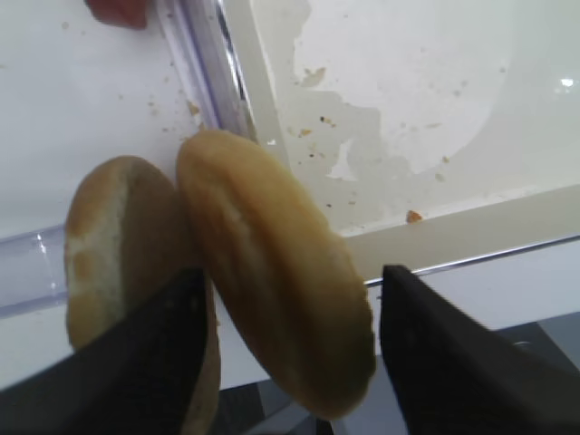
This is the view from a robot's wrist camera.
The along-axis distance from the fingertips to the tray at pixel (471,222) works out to 6.8 cm.
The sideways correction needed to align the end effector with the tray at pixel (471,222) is 7.6 cm to the right.
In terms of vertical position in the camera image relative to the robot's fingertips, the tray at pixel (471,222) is further up.
